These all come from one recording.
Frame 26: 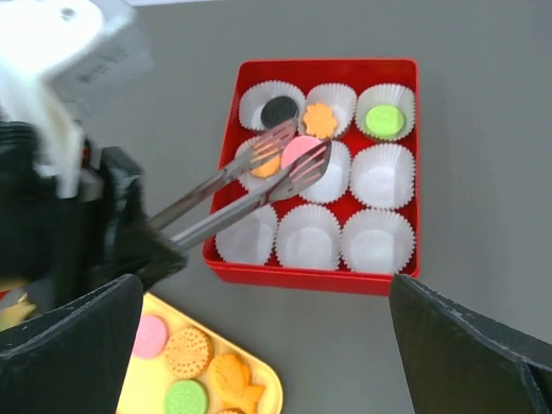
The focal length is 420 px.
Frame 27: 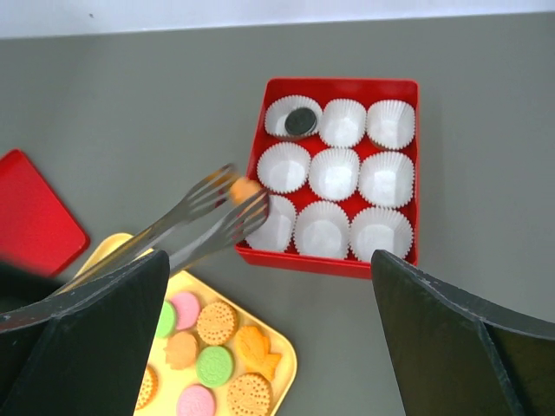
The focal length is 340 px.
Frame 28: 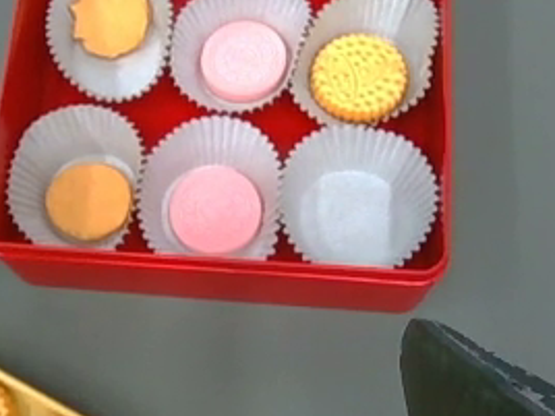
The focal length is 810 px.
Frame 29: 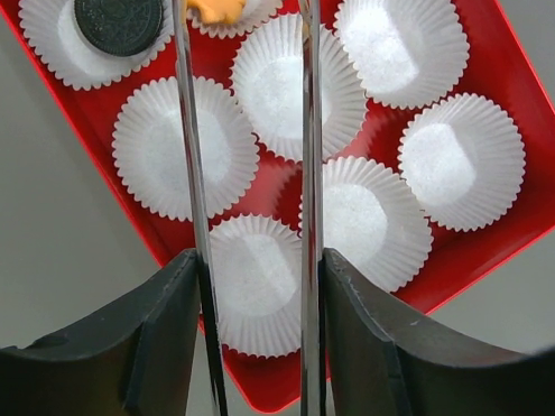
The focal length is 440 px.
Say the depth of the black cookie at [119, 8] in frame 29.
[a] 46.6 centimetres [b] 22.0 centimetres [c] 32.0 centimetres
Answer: [b] 22.0 centimetres
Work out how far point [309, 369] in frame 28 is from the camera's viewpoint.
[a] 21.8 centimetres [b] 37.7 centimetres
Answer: [b] 37.7 centimetres
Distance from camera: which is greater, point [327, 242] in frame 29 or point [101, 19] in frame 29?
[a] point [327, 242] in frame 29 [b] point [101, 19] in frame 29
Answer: [a] point [327, 242] in frame 29
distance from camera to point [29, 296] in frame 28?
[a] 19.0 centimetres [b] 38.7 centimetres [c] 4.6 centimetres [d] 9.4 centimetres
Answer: [b] 38.7 centimetres
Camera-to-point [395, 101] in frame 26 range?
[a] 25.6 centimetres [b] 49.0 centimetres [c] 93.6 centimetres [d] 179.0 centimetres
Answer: [b] 49.0 centimetres
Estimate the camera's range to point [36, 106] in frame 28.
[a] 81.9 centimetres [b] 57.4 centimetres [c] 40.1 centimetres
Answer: [c] 40.1 centimetres
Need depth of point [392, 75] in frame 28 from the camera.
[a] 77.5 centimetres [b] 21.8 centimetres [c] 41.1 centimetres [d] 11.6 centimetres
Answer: [c] 41.1 centimetres
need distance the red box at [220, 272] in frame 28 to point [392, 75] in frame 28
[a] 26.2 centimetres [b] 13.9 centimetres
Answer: [b] 13.9 centimetres
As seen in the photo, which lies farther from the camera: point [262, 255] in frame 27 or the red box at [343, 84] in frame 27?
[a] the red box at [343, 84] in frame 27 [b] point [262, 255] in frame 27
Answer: [a] the red box at [343, 84] in frame 27
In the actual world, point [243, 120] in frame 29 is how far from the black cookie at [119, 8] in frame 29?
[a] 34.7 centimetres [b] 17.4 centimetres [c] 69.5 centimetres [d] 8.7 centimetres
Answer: [d] 8.7 centimetres
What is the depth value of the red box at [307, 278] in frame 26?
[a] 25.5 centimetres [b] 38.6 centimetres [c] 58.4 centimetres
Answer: [b] 38.6 centimetres
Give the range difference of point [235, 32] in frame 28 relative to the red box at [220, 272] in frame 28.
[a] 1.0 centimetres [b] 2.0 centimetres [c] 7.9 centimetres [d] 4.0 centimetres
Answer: [c] 7.9 centimetres
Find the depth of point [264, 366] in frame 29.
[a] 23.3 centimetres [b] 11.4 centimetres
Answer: [a] 23.3 centimetres
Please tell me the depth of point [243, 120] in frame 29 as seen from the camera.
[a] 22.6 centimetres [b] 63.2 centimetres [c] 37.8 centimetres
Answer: [a] 22.6 centimetres
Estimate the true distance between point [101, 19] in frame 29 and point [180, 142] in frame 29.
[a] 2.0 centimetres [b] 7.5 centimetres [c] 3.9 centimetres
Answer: [b] 7.5 centimetres
